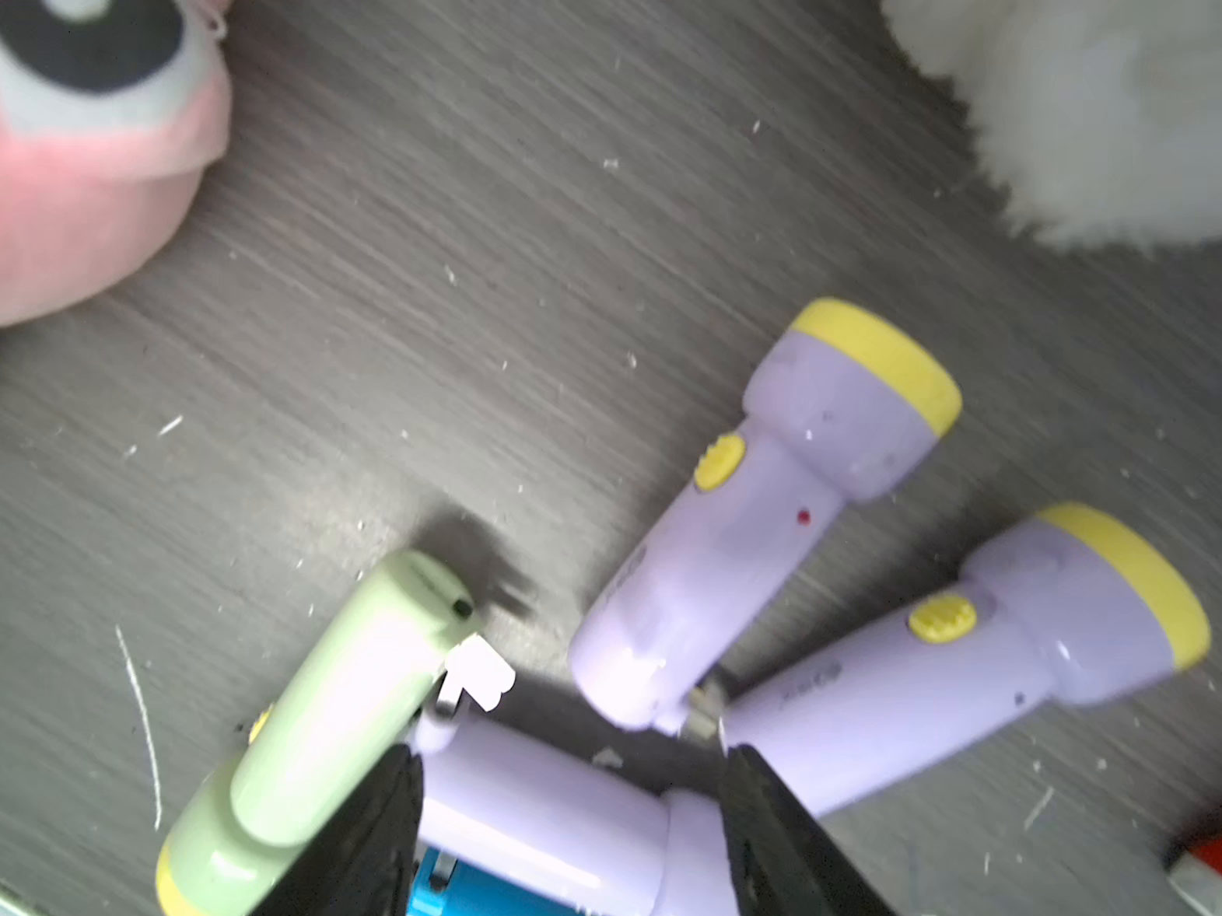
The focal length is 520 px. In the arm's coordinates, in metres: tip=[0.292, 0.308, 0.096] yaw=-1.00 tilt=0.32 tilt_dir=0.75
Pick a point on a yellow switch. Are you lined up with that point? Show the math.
Yellow switch: pixel (726, 452)
Where the gripper would land: (596, 638)
Offset right in the image ≈ 0.034 m
Offset up in the image ≈ 0.049 m
Image right, in the arm's axes = (cos(yaw), sin(yaw)) = (cos(-1.00), sin(-1.00)) = (0.540, -0.841)
Image up, in the arm's axes = (-sin(yaw), cos(yaw)) = (0.841, 0.540)
Move = offset right * image right + offset up * image up = 0.034 * (0.540, -0.841) + 0.049 * (0.841, 0.540) = (0.060, -0.002) m
Goal = tip + move = (0.292, 0.308) + (0.060, -0.002) = (0.352, 0.306) m
Distance to move = sqrt(0.060^2 + (-0.002)^2) = 0.060 m
Lined up (within 0.02 m)? 0.060 >= 0.02, so no
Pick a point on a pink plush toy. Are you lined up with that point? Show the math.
Pink plush toy: pixel (47, 114)
Where the gripper would land: (596, 638)
Offset right in the image ≈ -0.096 m
Offset up in the image ≈ 0.109 m
Image right, in the arm's axes = (cos(yaw), sin(yaw)) = (cos(-1.00), sin(-1.00)) = (0.540, -0.841)
Image up, in the arm's axes = (-sin(yaw), cos(yaw)) = (0.841, 0.540)
Move = offset right * image right + offset up * image up = -0.096 * (0.540, -0.841) + 0.109 * (0.841, 0.540) = (0.040, 0.140) m
Goal = tip + move = (0.292, 0.308) + (0.040, 0.140) = (0.332, 0.448) m
Distance to move = sqrt(0.040^2 + 0.140^2) = 0.146 m
Lined up (within 0.02 m)? 0.146 >= 0.02, so no
